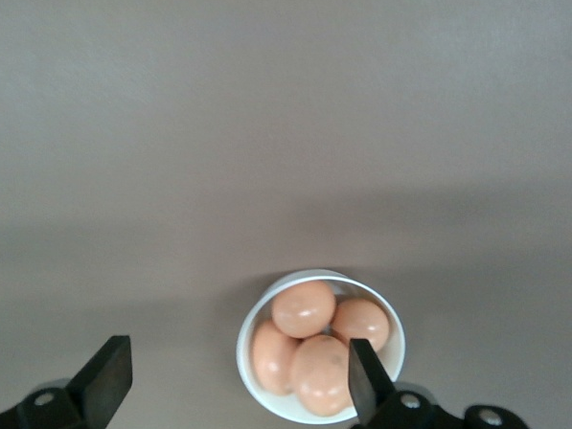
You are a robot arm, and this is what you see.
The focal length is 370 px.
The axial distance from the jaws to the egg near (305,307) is 86 mm.
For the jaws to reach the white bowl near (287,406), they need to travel 27 mm to the right, 96 mm down and 97 mm forward.
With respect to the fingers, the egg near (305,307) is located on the right.
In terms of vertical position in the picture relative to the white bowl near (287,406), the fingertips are further up.
